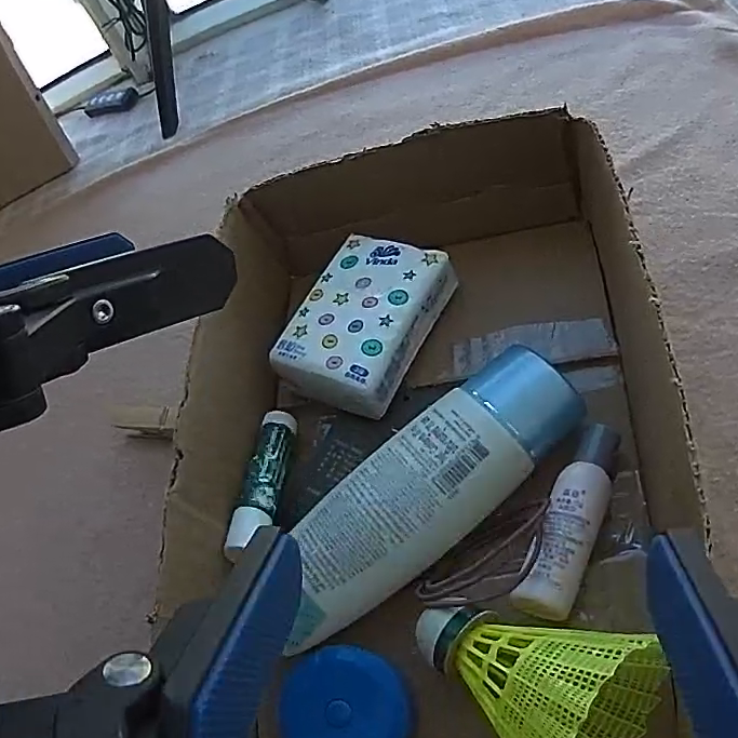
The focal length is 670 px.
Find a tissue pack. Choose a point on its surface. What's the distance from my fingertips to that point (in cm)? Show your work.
Where the fingertips would meet: pixel (475, 550), depth ≈ 12.9 cm
Tissue pack: pixel (363, 325), depth ≈ 26.7 cm
Forward = object depth - fingertip depth = 26.7 - 12.9 = 13.8 cm
Right of the fingertips ≈ -4.4 cm
Down from the fingertips ≈ -5.3 cm
Distance = sqrt(forward^2 + right^2 + down^2) = sqrt(13.8^2 + (-4.4)^2 + (-5.3)^2) = 15.4 cm
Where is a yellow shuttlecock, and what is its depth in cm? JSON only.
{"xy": [553, 693], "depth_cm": 15.9}
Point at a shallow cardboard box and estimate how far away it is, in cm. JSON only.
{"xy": [668, 373], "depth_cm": 19.8}
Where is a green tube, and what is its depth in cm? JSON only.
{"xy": [262, 474], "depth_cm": 25.8}
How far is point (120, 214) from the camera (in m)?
0.43
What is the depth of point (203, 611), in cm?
9.0
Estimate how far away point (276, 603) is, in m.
0.10
